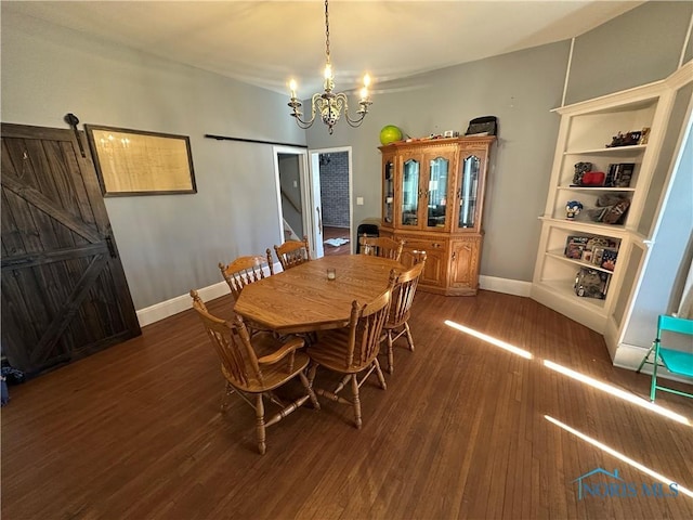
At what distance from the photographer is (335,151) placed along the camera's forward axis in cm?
468

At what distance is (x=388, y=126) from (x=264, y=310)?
3346 millimetres

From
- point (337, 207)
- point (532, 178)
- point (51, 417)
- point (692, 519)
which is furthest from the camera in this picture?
point (337, 207)

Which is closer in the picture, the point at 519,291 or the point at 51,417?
the point at 51,417

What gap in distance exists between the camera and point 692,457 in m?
1.57

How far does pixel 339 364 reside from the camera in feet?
5.73

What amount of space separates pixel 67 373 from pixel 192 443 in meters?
1.62

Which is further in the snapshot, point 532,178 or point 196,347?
point 532,178

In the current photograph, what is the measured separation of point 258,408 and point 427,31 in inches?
134

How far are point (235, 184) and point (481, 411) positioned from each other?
3.84 m

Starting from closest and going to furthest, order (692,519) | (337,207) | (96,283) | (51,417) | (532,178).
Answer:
(692,519), (51,417), (96,283), (532,178), (337,207)

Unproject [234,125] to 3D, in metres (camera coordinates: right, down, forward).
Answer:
(-1.53, -1.84, 3.79)

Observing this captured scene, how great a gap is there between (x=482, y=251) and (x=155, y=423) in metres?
3.96

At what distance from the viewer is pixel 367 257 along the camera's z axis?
287cm

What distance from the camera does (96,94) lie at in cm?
258

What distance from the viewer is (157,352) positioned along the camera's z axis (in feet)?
8.75

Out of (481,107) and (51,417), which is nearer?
(51,417)

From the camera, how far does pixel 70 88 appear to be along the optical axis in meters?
2.43

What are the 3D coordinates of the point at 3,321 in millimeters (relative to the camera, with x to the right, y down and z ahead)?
(-2685, 479, 2172)

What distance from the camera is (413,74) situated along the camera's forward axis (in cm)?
371

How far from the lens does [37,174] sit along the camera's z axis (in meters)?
2.28

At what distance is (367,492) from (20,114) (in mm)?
3659

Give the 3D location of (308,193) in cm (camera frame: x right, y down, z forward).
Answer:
(-71, -123, 511)
